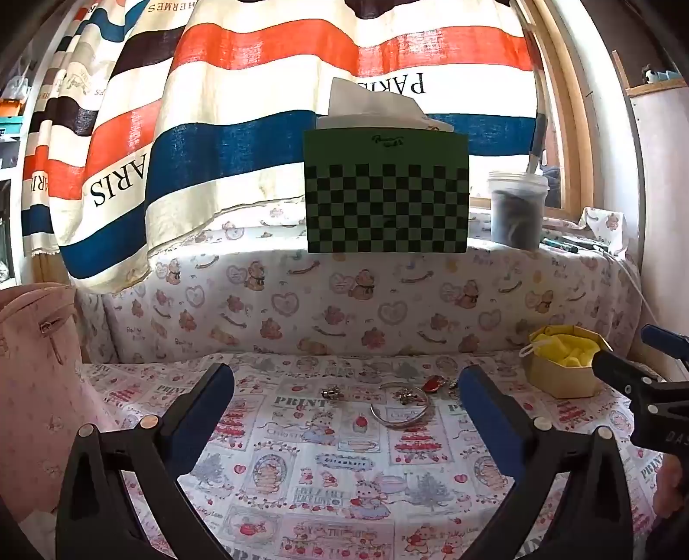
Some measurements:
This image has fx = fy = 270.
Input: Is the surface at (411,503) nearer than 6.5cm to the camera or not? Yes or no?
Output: No.
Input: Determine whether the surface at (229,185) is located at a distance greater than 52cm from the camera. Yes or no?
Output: No.
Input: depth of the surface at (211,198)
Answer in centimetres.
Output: 25.0cm.
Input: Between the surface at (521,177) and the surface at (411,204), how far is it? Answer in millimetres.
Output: 170mm.
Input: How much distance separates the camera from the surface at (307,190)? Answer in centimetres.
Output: 26.0cm.
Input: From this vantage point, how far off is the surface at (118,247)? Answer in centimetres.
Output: 24.3cm.
